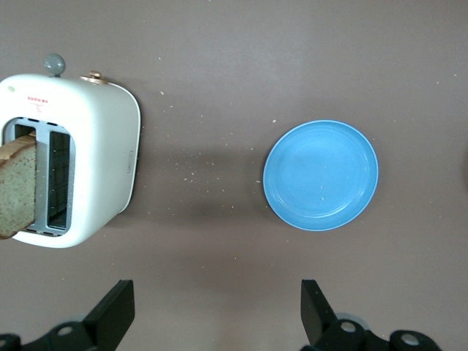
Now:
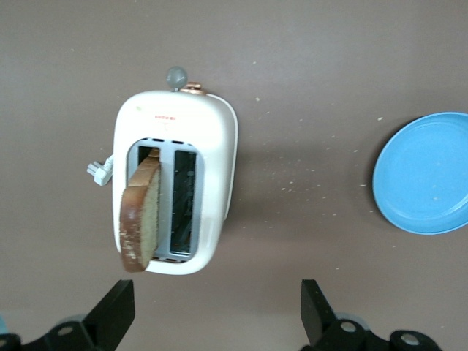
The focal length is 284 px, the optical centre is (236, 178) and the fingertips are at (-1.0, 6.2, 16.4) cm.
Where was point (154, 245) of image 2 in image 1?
[30, 218]
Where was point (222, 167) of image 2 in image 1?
[97, 151]
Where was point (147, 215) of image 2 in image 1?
[10, 187]
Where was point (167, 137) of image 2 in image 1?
[41, 118]
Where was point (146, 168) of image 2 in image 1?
[15, 144]
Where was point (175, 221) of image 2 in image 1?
[59, 199]
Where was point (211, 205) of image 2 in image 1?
[86, 185]
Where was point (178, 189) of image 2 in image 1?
[61, 168]
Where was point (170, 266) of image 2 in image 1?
[45, 239]
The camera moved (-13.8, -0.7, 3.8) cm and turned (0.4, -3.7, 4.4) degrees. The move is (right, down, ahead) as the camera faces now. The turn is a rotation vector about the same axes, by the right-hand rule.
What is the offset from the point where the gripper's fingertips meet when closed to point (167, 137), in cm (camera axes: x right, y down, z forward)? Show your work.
In image 1: (41, 118)
Lens distortion: small
With the camera's turn undone = (41, 118) rotated by (-0.4, 3.7, -4.4) degrees = (63, 136)
Disparity in x = 63 - 167 = -104 px
Pixels from centre = 63 - 236 = -173 px
Depth = (focal length * move right - pixels from centre * move ahead) / disparity = (284 * (-13.8) - (-173) * 3.8) / (-104) = (-3919.2 - (-657.4)) / (-104) = -3261.8 / (-104) = 31.4 cm
Right of the camera = (x - centre x) * depth / focal length = (167 - 236) * 31.4 / 284 = -7.6 cm
Down from the camera = (y - centre y) * depth / focal length = (137 - 178) * 31.4 / 284 = -4.5 cm
From the fingertips = (right, down, depth) - fingertips = (-7.6, -4.5, 31.4) - (-1.0, 6.2, 16.4) = (-6.6, -10.7, 15.0) cm
Would the fingertips close on that exact spot? no
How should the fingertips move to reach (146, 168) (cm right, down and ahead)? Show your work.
In image 1: (15, 144)
Lens distortion: small
With the camera's turn undone = (15, 144) rotated by (-0.4, 3.7, -4.4) degrees = (41, 163)
Disparity in x = 41 - 146 = -105 px
Pixels from centre = 41 - 236 = -195 px
Depth = (focal length * move right - pixels from centre * move ahead) / disparity = (284 * (-13.8) - (-195) * 3.8) / (-105) = (-3919.2 - (-741)) / (-105) = -3178.2 / (-105) = 30.3 cm
Right of the camera = (x - centre x) * depth / focal length = (146 - 236) * 30.3 / 284 = -9.6 cm
Down from the camera = (y - centre y) * depth / focal length = (168 - 178) * 30.3 / 284 = -1.1 cm
From the fingertips = (right, down, depth) - fingertips = (-9.6, -1.1, 30.3) - (-1.0, 6.2, 16.4) = (-8.6, -7.3, 13.9) cm
Would the fingertips close on that exact spot? no
